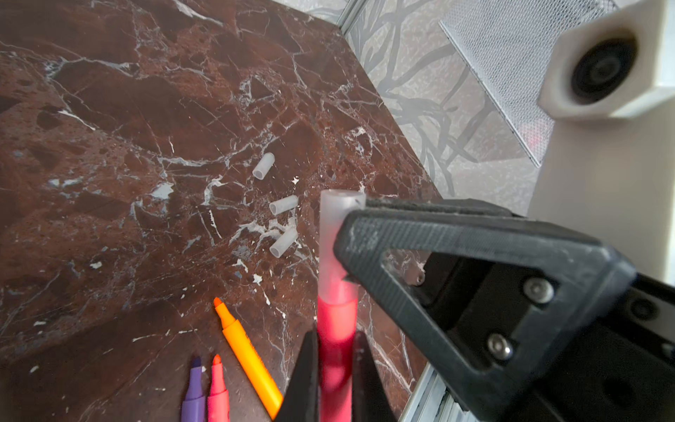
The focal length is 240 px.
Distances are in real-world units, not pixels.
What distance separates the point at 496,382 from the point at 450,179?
659mm

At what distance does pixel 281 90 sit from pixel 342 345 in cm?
41.2

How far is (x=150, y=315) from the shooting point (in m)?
0.191

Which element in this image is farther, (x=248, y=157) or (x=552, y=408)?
(x=248, y=157)

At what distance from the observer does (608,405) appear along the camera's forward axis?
66mm

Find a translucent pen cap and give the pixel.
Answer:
(334,233)

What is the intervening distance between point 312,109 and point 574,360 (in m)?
0.442

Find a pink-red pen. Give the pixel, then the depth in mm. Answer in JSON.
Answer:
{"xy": [336, 321], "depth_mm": 83}

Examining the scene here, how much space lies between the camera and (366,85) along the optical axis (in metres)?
0.621

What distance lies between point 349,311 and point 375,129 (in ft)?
1.702

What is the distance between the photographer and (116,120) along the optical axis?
0.235 meters

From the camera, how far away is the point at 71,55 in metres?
0.235

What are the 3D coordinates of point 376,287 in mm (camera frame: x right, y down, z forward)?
(13, 23, 75)

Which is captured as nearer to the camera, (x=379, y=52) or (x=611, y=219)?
(x=611, y=219)

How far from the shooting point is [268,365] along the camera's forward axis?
225mm

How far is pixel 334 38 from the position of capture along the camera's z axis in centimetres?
62.5

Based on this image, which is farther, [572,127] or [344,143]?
[344,143]

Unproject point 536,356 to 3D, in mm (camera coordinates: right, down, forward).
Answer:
(63, 43, 74)

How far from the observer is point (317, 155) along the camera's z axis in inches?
15.46
